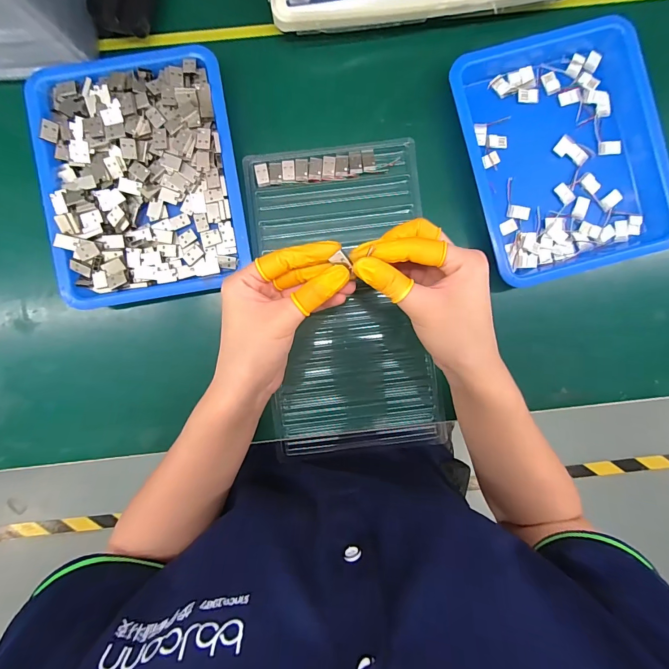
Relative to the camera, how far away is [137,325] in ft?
1.15

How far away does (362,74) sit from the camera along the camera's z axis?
32.6cm

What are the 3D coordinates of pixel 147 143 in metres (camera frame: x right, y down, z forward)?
(-0.168, -0.173, 0.309)

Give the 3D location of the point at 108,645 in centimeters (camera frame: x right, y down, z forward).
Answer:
(-12.0, 16.4, 20.2)

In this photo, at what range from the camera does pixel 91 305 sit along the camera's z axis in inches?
12.77

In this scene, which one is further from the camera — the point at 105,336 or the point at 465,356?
the point at 105,336

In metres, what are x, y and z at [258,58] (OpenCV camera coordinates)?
(-0.071, -0.262, 0.317)

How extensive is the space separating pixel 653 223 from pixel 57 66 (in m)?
0.56

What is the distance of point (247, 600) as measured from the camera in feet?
0.68

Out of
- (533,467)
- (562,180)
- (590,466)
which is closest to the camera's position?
(533,467)

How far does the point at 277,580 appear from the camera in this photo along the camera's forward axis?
8.41 inches

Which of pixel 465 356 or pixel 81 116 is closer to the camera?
pixel 465 356

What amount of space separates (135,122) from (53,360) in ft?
0.79

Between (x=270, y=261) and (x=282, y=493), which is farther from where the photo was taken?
(x=282, y=493)

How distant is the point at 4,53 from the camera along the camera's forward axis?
0.28m

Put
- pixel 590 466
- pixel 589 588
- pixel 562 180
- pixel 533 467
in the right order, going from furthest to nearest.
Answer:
1. pixel 590 466
2. pixel 562 180
3. pixel 533 467
4. pixel 589 588

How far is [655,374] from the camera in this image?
0.35 metres

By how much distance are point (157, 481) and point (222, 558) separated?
91 millimetres

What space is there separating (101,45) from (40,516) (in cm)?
141.4

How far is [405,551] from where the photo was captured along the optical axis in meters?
0.23

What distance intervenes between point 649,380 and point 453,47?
37.9 centimetres

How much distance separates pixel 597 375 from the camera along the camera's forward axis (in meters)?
0.35

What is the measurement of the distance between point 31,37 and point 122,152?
10.1 centimetres
